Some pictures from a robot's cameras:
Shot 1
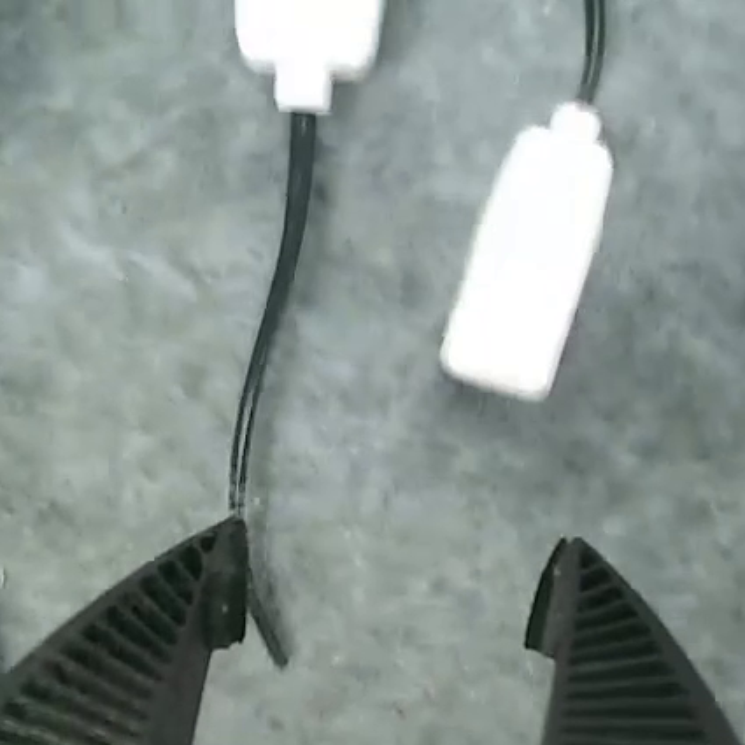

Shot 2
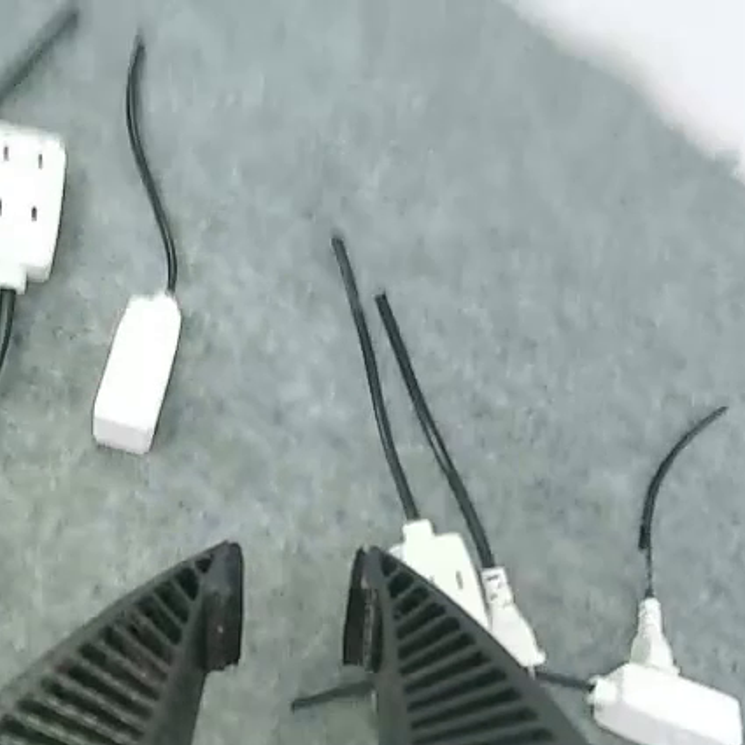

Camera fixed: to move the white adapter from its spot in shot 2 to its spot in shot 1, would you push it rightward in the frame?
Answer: Yes
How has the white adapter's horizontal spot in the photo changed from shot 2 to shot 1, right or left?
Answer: Right
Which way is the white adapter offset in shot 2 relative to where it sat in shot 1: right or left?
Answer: Left
